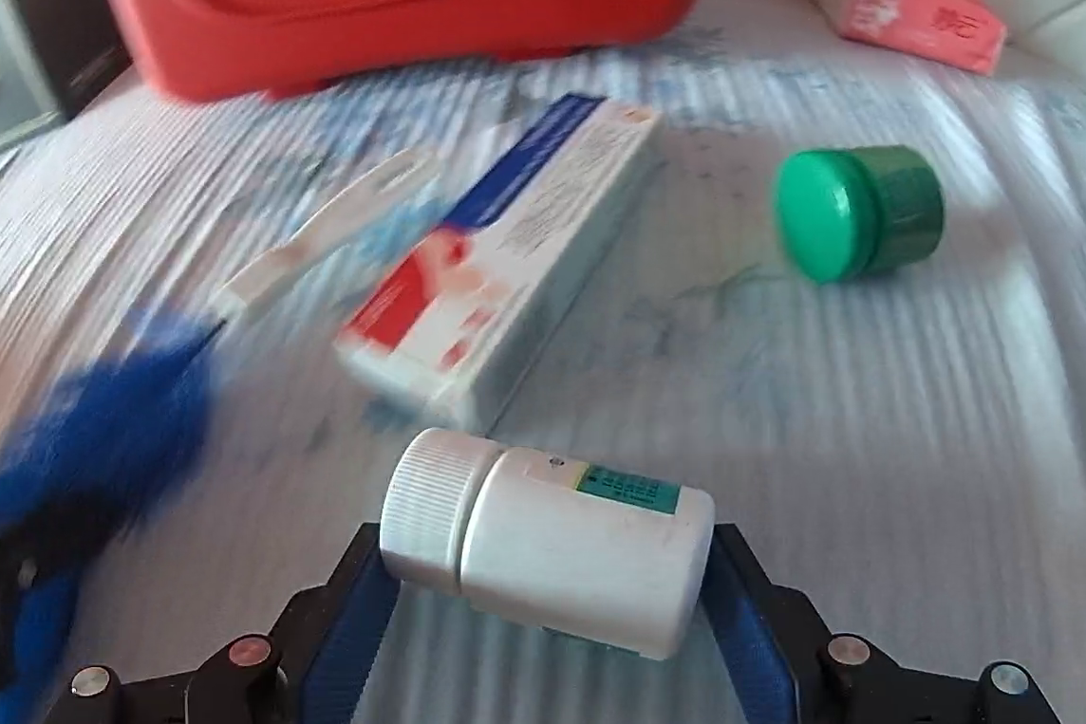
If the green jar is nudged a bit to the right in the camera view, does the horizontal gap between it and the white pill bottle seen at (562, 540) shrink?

no

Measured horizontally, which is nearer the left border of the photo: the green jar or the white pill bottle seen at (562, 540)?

the white pill bottle

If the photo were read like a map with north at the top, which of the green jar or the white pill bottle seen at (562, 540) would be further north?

the green jar

